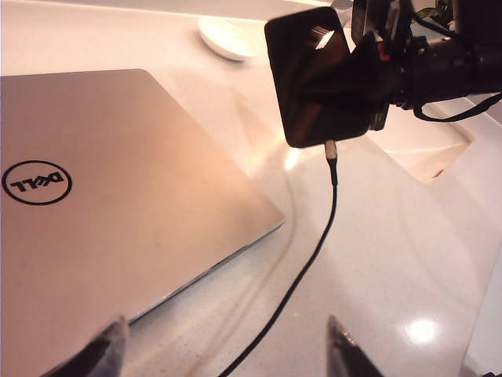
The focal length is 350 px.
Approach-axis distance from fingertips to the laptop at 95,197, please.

Approximately 15.2 cm.

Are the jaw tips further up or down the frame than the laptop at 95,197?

Down.

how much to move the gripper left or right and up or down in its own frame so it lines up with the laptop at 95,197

10.7 cm left, then 4.8 cm down.

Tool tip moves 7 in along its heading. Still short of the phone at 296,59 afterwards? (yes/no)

Yes.

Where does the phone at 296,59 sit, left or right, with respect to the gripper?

Right.

